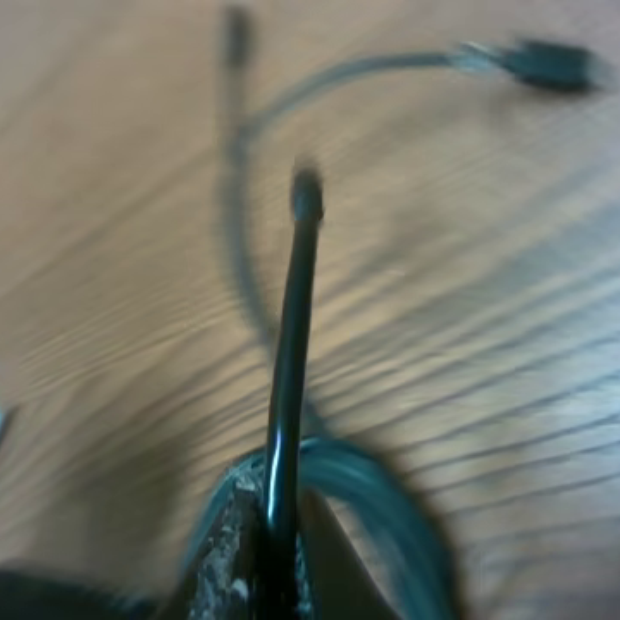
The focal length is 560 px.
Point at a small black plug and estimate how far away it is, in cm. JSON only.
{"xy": [548, 66], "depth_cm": 17.1}
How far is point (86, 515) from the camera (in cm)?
27.9
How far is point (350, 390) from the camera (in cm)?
19.4
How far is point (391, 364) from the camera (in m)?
0.19
